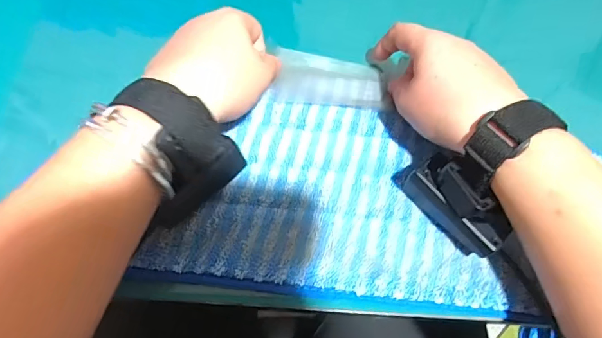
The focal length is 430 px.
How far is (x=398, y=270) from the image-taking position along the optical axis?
0.914 feet

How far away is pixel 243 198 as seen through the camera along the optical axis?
0.967 ft

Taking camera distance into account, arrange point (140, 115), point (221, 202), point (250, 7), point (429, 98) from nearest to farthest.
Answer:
point (140, 115)
point (429, 98)
point (221, 202)
point (250, 7)

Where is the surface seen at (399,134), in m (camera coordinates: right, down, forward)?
(0.074, -0.026, 0.322)

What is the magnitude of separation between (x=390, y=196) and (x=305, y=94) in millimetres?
102

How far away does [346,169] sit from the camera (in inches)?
12.07

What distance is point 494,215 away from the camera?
0.874 feet

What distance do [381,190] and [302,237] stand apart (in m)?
0.067

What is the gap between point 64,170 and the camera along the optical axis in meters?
0.209

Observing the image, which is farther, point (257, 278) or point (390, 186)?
point (390, 186)

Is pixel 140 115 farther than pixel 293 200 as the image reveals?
No

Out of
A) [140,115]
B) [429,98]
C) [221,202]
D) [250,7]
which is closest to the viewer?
[140,115]

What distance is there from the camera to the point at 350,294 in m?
0.277

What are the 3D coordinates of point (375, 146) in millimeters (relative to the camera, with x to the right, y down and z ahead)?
(55, -17, 316)

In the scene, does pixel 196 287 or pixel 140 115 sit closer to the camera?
pixel 140 115

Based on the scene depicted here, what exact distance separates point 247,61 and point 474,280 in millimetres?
204

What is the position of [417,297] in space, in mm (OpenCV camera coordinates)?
(76, 84, 277)

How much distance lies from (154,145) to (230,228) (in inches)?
3.47

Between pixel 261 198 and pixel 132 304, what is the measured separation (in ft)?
0.826

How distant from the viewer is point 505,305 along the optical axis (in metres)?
0.277

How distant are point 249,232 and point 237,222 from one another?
0.011m

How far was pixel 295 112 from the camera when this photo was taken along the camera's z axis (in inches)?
12.69

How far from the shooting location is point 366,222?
292 millimetres
